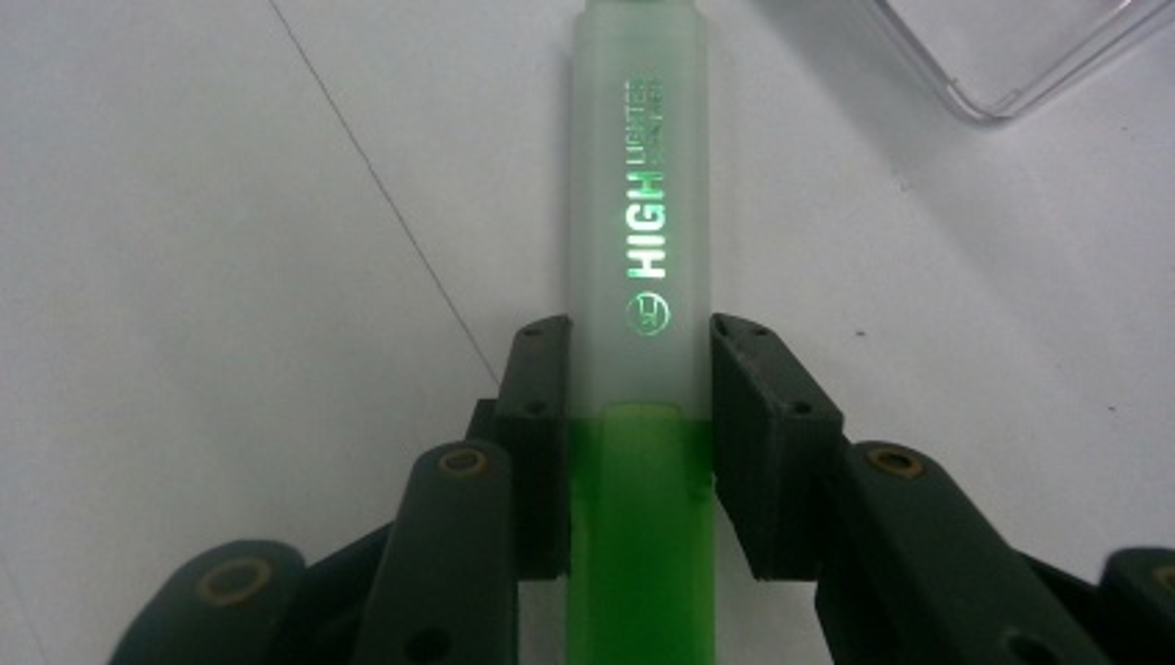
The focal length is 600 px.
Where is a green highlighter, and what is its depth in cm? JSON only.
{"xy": [641, 489], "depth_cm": 7.8}
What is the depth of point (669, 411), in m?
0.081
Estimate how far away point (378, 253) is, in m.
0.115
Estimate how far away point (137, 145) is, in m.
0.120
